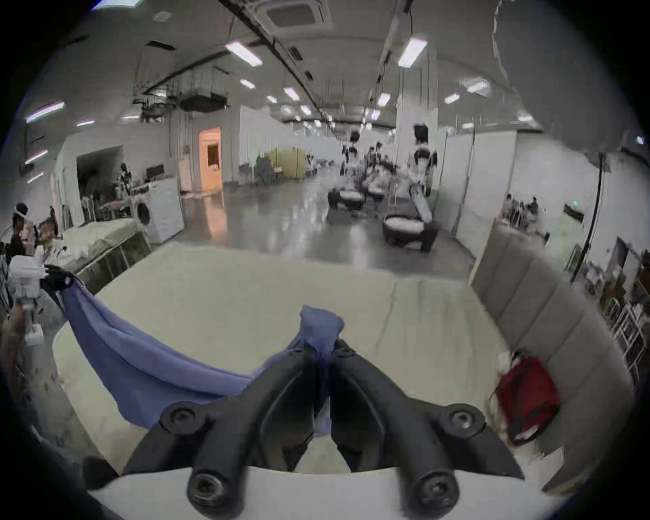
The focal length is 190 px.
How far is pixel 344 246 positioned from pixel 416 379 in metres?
1.957

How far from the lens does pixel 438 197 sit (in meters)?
3.323

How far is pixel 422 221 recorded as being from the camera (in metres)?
2.170

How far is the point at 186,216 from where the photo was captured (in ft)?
10.533

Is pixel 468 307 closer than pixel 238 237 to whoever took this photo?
Yes

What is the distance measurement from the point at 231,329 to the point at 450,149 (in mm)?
4097

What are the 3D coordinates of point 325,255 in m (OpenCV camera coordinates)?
(0.001, -0.050, 2.098)

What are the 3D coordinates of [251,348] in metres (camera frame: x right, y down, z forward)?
(-0.221, 0.266, 0.515)

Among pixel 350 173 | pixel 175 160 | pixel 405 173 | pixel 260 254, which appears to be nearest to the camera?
pixel 260 254

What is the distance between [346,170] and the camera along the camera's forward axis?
3.339 m

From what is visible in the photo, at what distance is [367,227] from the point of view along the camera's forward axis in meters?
2.917

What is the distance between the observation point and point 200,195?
5075 mm

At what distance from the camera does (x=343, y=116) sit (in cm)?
601.9

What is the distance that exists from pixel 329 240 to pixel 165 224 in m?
2.362

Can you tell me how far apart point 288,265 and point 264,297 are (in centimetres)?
25.9

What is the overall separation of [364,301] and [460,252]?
96.30 inches

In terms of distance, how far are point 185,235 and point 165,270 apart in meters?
2.062

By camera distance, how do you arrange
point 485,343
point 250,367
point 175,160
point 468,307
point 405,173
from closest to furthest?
point 250,367 < point 485,343 < point 468,307 < point 405,173 < point 175,160

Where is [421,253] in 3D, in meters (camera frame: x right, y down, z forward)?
(1.215, -0.083, 2.227)

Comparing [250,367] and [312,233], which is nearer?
[250,367]

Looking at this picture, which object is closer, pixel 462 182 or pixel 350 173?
pixel 462 182

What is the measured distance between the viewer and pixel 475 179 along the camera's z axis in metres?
2.075

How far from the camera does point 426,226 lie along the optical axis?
2.115m
